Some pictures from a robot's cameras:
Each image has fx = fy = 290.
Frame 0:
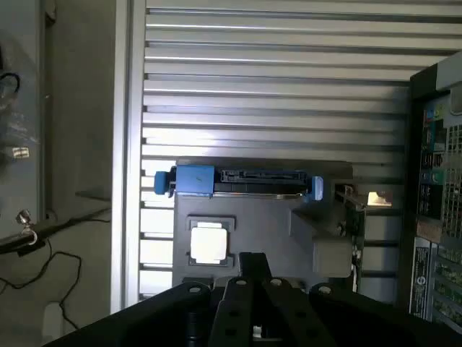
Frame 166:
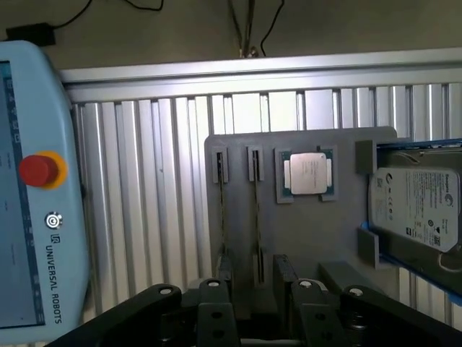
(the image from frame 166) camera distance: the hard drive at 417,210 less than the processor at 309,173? yep
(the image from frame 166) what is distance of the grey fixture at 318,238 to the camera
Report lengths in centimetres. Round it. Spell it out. thirty-one centimetres
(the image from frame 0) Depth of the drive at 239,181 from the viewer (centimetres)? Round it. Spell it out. twenty centimetres
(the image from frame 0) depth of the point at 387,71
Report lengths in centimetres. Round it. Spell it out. thirty-five centimetres
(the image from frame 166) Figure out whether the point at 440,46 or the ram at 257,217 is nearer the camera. the ram at 257,217
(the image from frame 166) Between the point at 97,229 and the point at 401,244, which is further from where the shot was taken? the point at 97,229
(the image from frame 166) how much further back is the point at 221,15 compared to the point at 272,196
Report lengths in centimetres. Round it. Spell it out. eighty-one centimetres
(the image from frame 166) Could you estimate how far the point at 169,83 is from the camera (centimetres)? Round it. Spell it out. thirty-two centimetres
